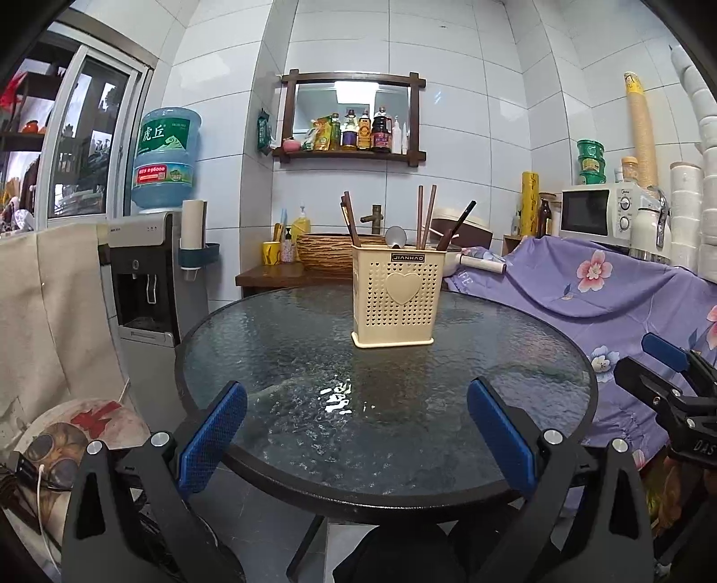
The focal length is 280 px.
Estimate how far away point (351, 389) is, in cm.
31.7
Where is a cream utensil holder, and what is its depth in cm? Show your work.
Location: (395, 297)
Edge pixels: (397, 346), (399, 249)
Apparent size = sqrt((399 - 397)^2 + (346 - 249)^2) = 97 px
True size: about 15.5 cm
Distance = focal length * true size / apparent size = 280 * 15.5 / 97 = 44.7 cm
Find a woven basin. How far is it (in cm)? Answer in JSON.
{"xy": [325, 253], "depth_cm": 99.0}
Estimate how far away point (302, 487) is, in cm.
17.0
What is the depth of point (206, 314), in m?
1.037
